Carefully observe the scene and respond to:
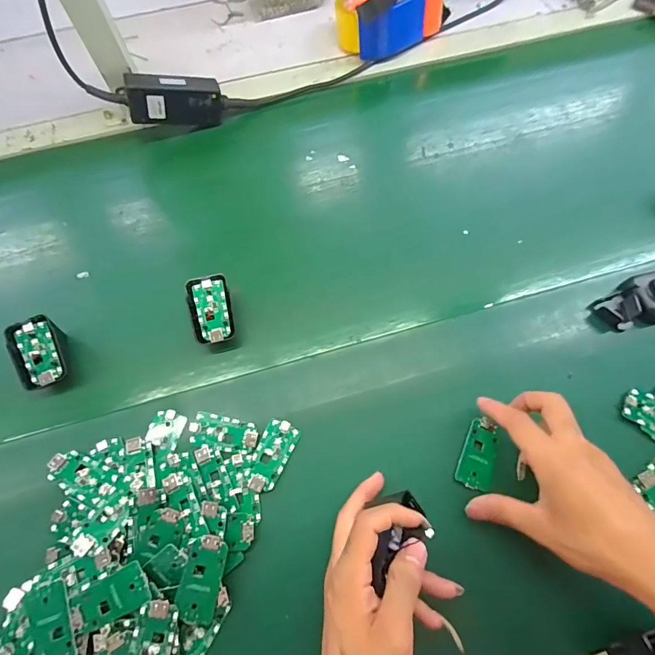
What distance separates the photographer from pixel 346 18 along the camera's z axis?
22.81 inches

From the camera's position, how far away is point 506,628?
0.340m

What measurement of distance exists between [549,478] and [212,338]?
31.7cm

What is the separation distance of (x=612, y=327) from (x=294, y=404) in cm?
33.4

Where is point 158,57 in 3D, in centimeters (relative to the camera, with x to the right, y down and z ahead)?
(-26.9, -43.0, 62.0)

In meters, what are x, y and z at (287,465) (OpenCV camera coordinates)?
(-0.036, 0.127, 0.358)

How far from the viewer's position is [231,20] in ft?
2.143

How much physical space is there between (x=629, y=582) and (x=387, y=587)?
0.156 meters

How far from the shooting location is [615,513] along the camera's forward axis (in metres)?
0.262

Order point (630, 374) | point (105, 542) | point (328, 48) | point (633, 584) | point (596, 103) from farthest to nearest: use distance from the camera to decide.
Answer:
1. point (328, 48)
2. point (596, 103)
3. point (630, 374)
4. point (105, 542)
5. point (633, 584)

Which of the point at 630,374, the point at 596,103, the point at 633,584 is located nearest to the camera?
the point at 633,584

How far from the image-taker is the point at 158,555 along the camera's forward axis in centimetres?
31.5

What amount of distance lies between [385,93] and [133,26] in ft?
1.414

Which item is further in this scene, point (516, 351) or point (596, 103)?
point (596, 103)

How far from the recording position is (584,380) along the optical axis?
0.405 meters

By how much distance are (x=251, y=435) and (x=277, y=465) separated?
0.036 metres

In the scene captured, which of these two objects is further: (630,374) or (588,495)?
(630,374)

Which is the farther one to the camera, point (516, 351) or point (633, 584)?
point (516, 351)

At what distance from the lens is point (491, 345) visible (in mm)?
411

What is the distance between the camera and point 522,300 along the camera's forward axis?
42.2 cm

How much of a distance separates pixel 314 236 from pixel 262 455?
0.450 m

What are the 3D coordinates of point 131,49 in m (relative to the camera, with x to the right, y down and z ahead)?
(-0.311, -0.442, 0.618)

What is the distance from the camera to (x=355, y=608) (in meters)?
0.249
